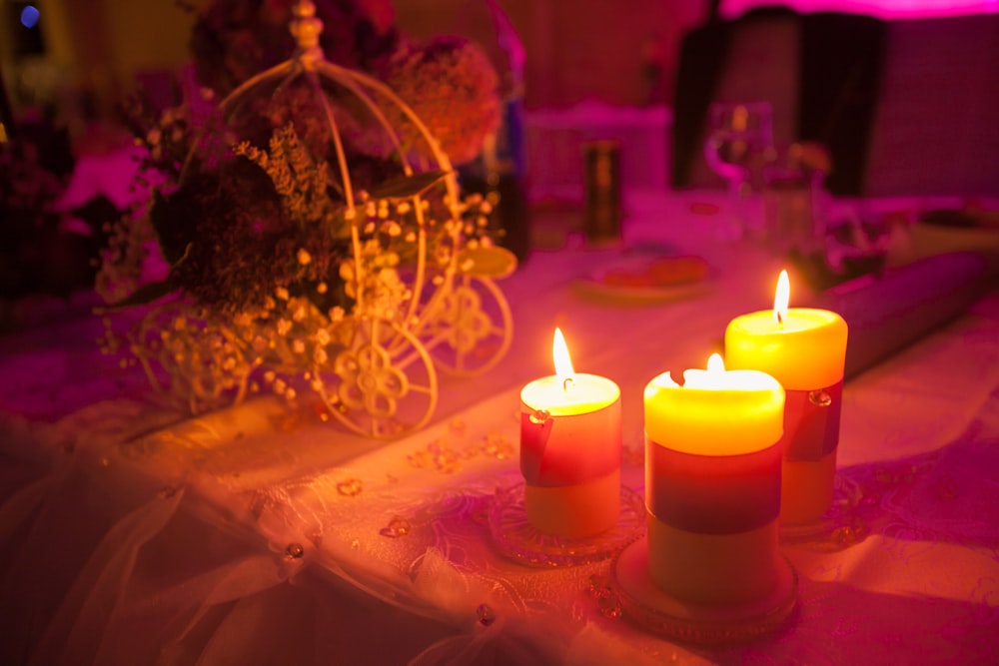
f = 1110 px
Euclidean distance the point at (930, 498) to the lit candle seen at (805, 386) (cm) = 13.0
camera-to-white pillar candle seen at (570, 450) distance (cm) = 64.3
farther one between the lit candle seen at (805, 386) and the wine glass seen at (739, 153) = wine glass
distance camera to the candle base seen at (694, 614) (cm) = 57.6
